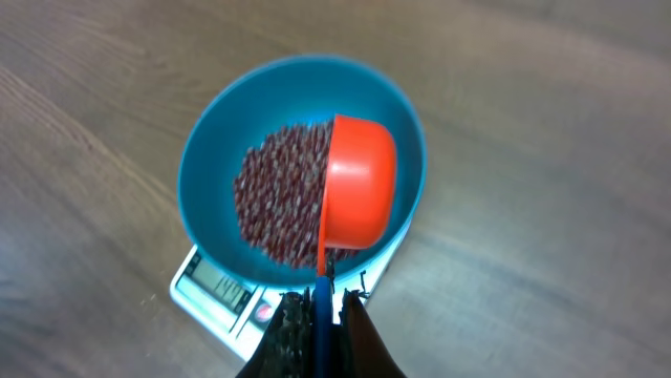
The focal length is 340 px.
Which is the more distant of the cup at (356, 184) and the point at (135, 160)? As for the cup at (356, 184) and the point at (135, 160), the farther away is the point at (135, 160).
Judging by depth only, is the point at (203, 236) nearer to the viewer than the point at (633, 98)? Return a boolean. true
What is the direct line distance between the cup at (356, 184) and the point at (103, 326)? The real-world distance between the cup at (356, 184) and the point at (103, 326) is approximately 31.0 cm.
how far between the point at (135, 160) and the point at (611, 169) A straight line from the point at (135, 160) to the point at (611, 169) would be 46.8 cm long.
What is the distance between the camera and the point at (103, 326)? The point at (103, 326) is at a depth of 31.2 cm.
